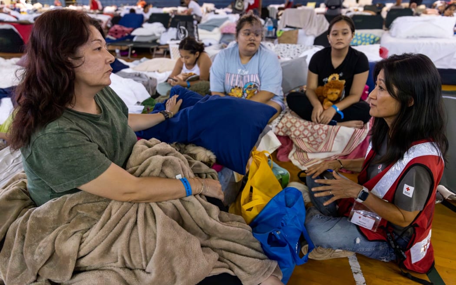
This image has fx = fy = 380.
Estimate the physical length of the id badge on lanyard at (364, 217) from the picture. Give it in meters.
I'd say 0.12m.

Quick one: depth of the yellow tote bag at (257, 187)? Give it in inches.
Its depth is about 60in.

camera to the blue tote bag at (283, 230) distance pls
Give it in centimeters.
131cm.

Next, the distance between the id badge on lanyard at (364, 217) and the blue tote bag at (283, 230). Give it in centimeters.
It's about 32cm.

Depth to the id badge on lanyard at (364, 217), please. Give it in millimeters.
The id badge on lanyard at (364, 217) sits about 1384mm away.

